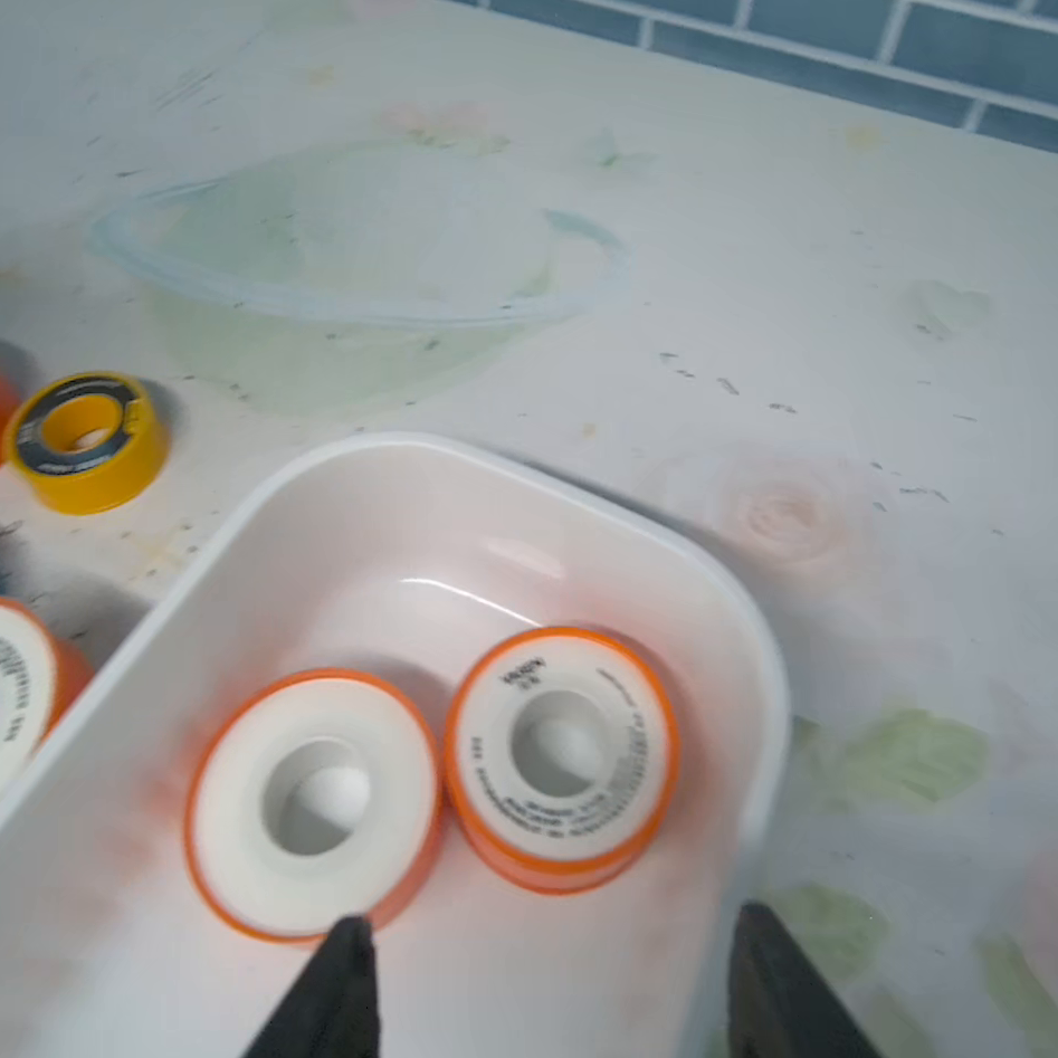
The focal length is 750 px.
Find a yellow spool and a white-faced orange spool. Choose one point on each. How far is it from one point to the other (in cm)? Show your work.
Yellow spool: pixel (88, 436), depth ≈ 32.0 cm
White-faced orange spool: pixel (564, 733), depth ≈ 24.3 cm
Offset across the image ≈ 22.1 cm
Depth offset = 32.0 − 24.3 = 7.7 cm
Straight-line distance = √(offset across the image² + depth offset²) = √(22.1² + 7.7²) = 23.4 cm
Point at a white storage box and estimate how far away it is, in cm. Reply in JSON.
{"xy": [50, 1018], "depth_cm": 20.6}
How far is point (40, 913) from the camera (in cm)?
19.6
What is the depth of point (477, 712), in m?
0.233
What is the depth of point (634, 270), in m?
0.384
